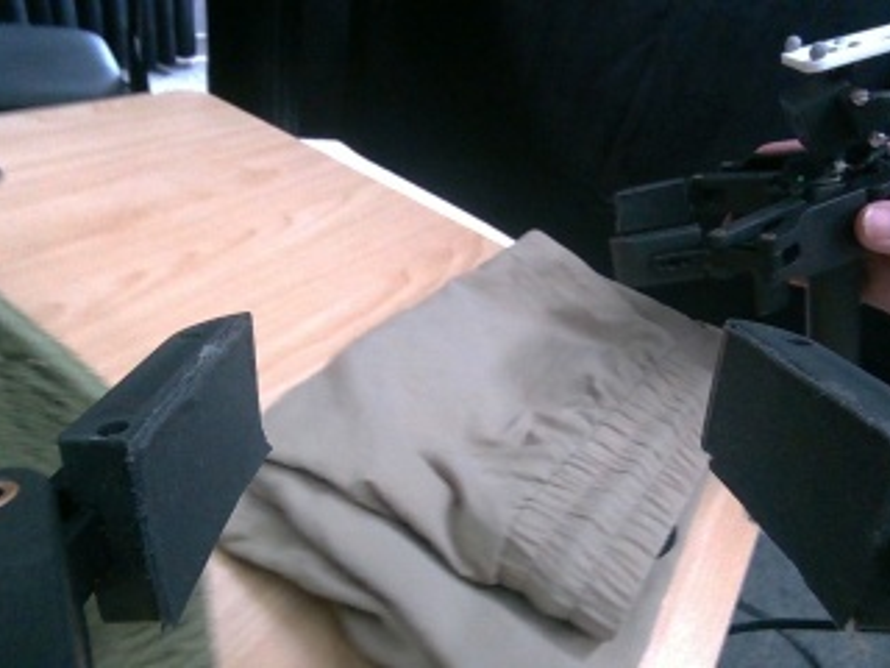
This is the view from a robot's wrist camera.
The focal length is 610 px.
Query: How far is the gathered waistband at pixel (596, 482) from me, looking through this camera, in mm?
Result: 247 mm
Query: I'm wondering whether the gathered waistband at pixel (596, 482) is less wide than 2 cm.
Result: nope
